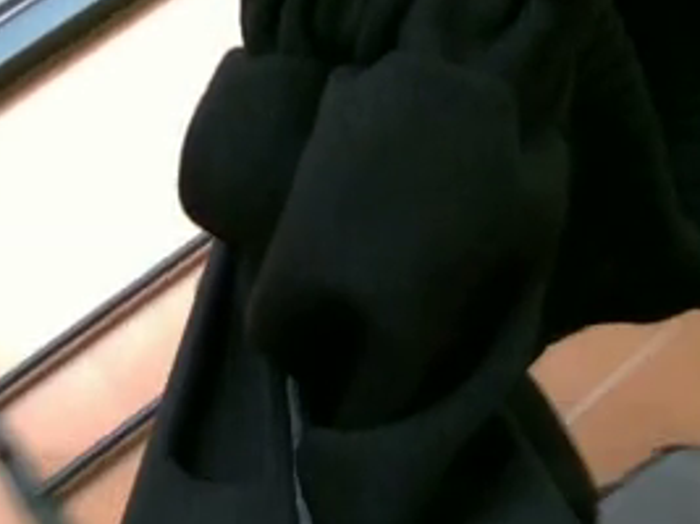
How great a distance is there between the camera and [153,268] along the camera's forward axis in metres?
1.225

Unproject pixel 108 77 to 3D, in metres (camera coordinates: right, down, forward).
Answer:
(-0.378, -0.291, 1.305)

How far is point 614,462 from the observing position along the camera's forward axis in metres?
1.207

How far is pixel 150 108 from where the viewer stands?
1301 millimetres

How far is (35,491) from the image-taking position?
1.103 metres

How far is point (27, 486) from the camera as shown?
43.67 inches

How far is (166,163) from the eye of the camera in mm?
1294

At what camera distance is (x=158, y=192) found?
1.273 m

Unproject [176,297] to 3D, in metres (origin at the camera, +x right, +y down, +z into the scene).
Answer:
(-0.254, 0.051, 1.235)

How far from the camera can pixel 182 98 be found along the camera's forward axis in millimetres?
1324

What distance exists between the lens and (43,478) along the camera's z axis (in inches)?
44.82

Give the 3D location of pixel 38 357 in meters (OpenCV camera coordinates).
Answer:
(-0.440, 0.135, 1.168)

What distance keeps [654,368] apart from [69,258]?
852 millimetres
